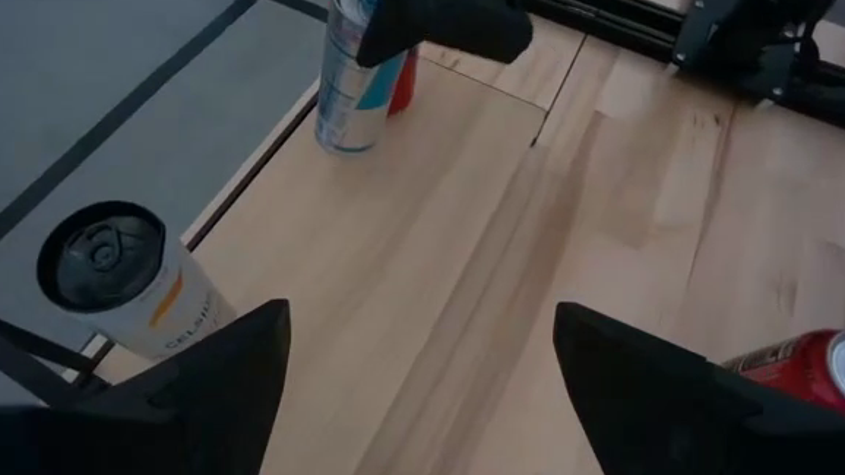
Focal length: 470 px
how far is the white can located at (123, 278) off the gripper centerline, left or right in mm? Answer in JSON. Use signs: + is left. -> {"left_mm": 125}
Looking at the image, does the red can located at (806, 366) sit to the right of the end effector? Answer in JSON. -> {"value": true}
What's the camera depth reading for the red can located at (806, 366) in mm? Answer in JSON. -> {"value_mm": 287}
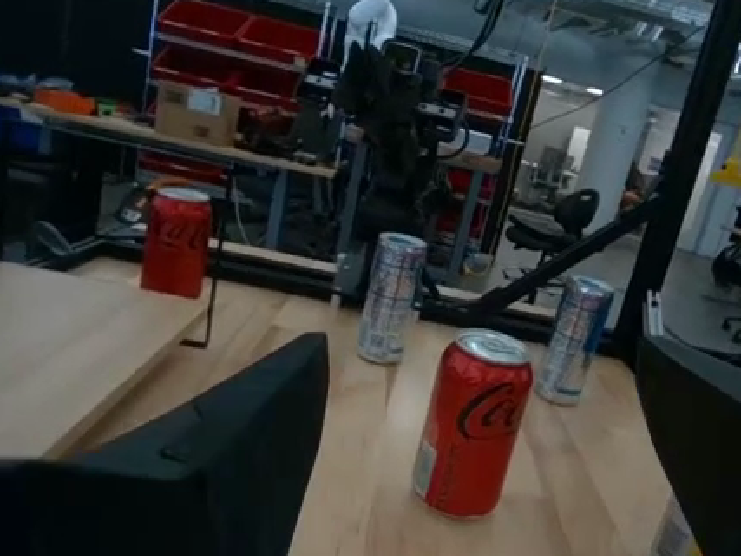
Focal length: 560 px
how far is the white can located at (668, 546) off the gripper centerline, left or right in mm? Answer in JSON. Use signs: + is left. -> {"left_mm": -137}
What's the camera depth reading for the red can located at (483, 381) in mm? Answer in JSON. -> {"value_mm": 363}
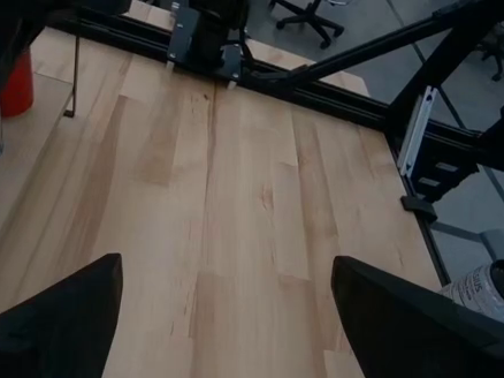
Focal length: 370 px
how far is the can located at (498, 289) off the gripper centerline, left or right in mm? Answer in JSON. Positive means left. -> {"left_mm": -217}
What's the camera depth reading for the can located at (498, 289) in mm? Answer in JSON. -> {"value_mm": 284}
